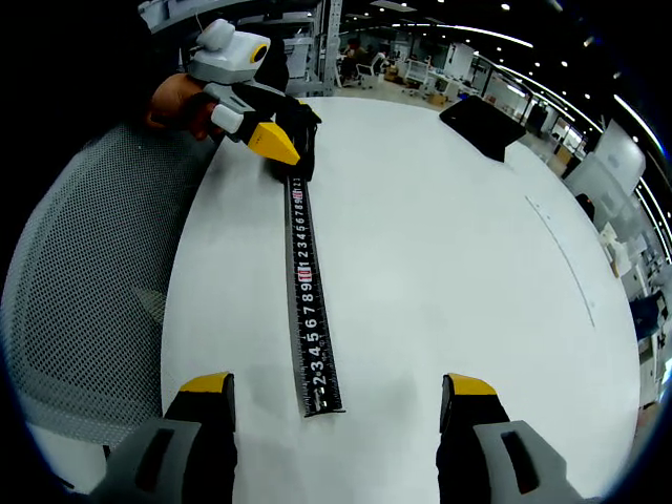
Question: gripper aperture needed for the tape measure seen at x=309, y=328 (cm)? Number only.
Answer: 2.5

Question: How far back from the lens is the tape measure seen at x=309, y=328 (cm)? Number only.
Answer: 14.6

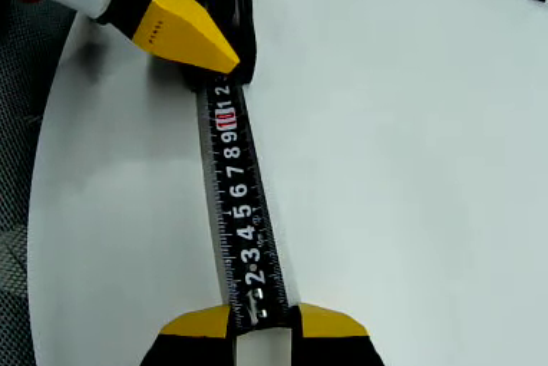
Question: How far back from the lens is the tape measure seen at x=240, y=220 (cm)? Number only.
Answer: 12.5

